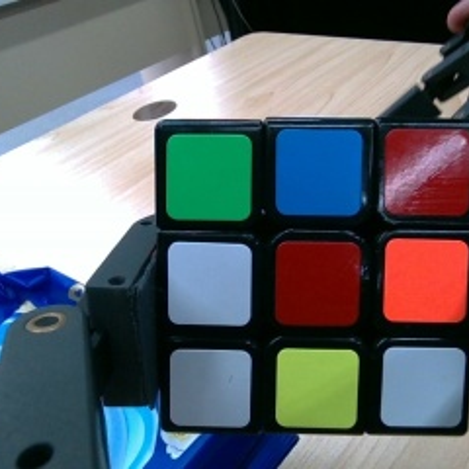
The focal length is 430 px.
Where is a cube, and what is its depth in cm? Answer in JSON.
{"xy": [317, 284], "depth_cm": 8.0}
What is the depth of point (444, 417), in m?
0.078
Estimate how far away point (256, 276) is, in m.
0.080
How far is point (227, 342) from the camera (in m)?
0.082
